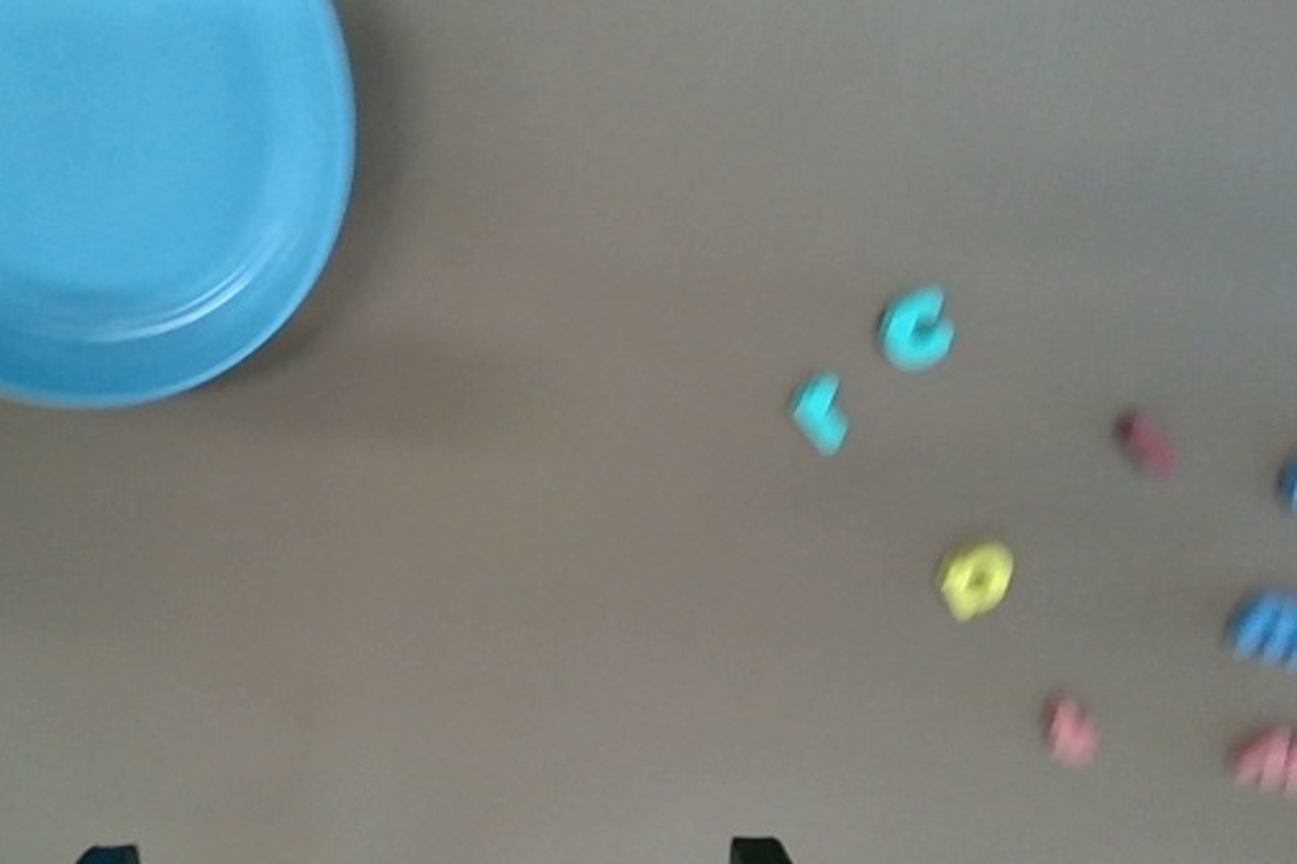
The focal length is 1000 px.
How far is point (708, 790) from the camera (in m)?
0.480
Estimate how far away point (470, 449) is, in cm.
39.1
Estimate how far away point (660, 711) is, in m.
0.455
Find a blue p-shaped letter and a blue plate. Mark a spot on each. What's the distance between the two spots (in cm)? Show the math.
Blue p-shaped letter: pixel (916, 334), depth ≈ 36.8 cm
Blue plate: pixel (32, 103), depth ≈ 32.3 cm
Offset across the image ≈ 31.5 cm
Depth offset = 36.8 - 32.3 = 4.5 cm
Straight-line distance = sqrt(offset across the image^2 + depth offset^2) = sqrt(31.5^2 + 4.5^2) = 31.8 cm
